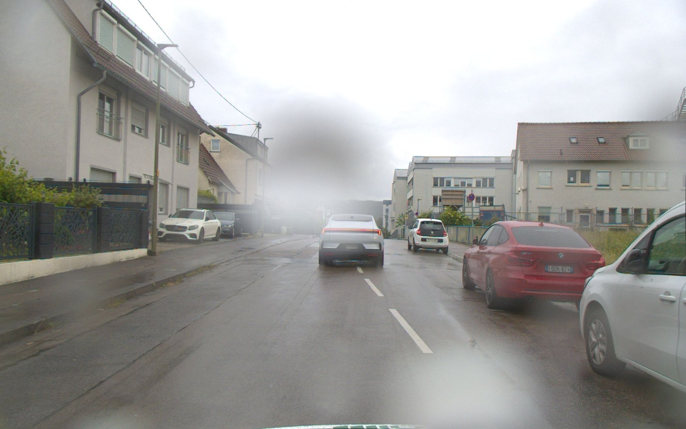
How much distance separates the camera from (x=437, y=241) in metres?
27.1

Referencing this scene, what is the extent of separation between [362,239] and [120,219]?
7628 mm

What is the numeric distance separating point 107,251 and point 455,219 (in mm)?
33741

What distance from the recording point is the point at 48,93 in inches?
776

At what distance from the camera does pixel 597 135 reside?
2106 inches

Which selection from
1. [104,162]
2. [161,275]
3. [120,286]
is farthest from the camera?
[104,162]

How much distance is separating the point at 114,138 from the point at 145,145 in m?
2.82

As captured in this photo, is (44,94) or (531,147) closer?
(44,94)

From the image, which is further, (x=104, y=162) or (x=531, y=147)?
(x=531, y=147)

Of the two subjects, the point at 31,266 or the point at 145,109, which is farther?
the point at 145,109

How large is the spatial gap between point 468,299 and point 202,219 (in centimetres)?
1765

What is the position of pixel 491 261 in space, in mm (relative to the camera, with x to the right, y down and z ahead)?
(2499, 837, 10094)

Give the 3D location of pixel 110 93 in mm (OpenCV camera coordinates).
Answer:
(-9529, -4475, 23097)

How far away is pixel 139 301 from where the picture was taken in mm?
10285

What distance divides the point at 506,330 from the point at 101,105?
749 inches

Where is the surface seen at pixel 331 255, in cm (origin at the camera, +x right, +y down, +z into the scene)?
(-48, 121, 1647)

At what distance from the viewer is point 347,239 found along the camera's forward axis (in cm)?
1637

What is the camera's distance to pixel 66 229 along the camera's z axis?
15.3 metres

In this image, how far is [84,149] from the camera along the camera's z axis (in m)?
20.7

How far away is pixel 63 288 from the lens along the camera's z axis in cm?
1053

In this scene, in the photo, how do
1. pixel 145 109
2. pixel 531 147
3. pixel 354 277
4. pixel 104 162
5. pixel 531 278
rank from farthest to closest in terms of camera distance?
pixel 531 147 > pixel 145 109 > pixel 104 162 > pixel 354 277 > pixel 531 278

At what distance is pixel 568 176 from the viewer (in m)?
51.3

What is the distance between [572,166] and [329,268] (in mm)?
40802
